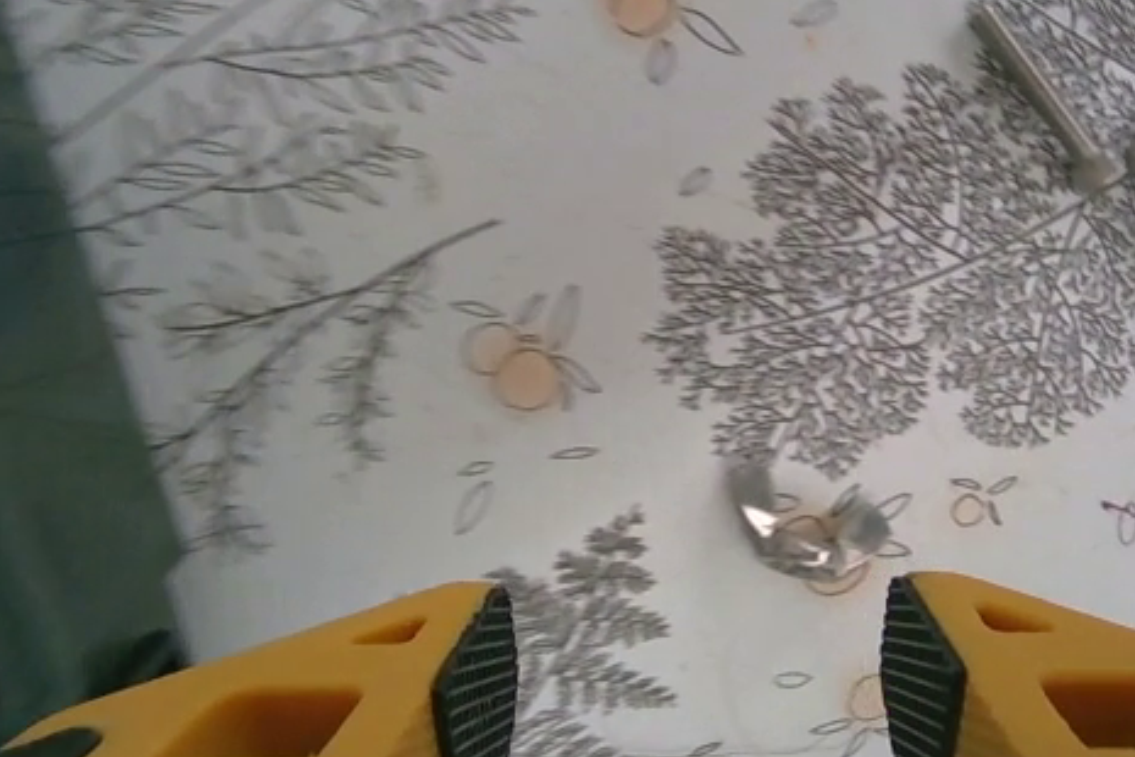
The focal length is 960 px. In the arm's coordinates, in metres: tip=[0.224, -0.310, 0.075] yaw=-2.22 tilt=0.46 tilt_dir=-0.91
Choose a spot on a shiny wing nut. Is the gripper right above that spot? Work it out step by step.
Shiny wing nut: pixel (801, 526)
Spot straight below the gripper: (652, 483)
Error right in the picture ≈ 0.024 m
Error up in the picture ≈ -0.009 m
Picture right, in the arm's axes = (cos(yaw), sin(yaw)) = (cos(-2.22), sin(-2.22)) = (-0.605, -0.797)
Picture up, in the arm's axes = (-sin(yaw), cos(yaw)) = (0.797, -0.605)
Move = error right × picture right + error up × picture up = 0.024 × (-0.605, -0.797) + (-0.009) × (0.797, -0.605) = (-0.022, -0.014) m
Goal = tip + move = (0.224, -0.310) + (-0.022, -0.014) = (0.202, -0.324) m
Length of the move = √((-0.022)² + (-0.014)²) = 0.026 m
Lined up (within 0.02 m)? 0.026 ≥ 0.02, so no
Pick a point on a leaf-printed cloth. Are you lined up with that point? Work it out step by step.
Leaf-printed cloth: pixel (279, 47)
Spot straight below the gripper: (652, 483)
Error right in the picture ≈ -0.055 m
Error up in the picture ≈ 0.070 m
Picture right, in the arm's axes = (cos(yaw), sin(yaw)) = (cos(-2.22), sin(-2.22)) = (-0.605, -0.797)
Picture up, in the arm's axes = (-sin(yaw), cos(yaw)) = (0.797, -0.605)
Move = error right × picture right + error up × picture up = -0.055 × (-0.605, -0.797) + 0.070 × (0.797, -0.605) = (0.089, 0.001) m
Goal = tip + move = (0.224, -0.310) + (0.089, 0.001) = (0.313, -0.309) m
Length of the move = √(0.089² + 0.001²) = 0.089 m
Lined up (within 0.02 m)? 0.089 ≥ 0.02, so no
